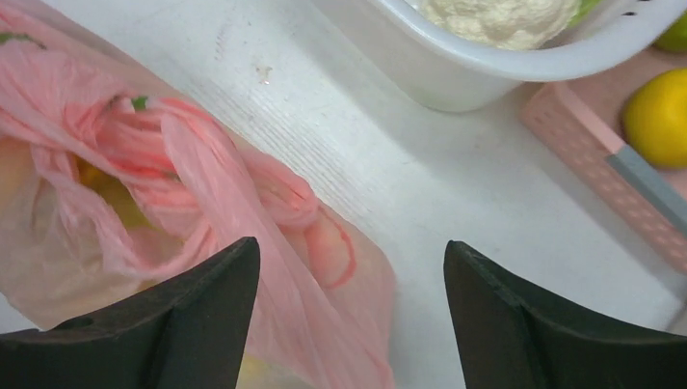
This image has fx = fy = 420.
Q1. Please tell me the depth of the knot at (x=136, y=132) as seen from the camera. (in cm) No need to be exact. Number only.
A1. 20

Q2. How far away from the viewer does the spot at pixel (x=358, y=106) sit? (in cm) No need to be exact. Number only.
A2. 35

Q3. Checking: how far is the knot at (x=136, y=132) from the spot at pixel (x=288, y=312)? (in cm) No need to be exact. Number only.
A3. 11

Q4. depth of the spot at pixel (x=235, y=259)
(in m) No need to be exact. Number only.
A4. 0.12

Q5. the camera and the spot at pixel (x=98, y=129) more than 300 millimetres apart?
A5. No

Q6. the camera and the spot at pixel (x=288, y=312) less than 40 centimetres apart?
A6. Yes

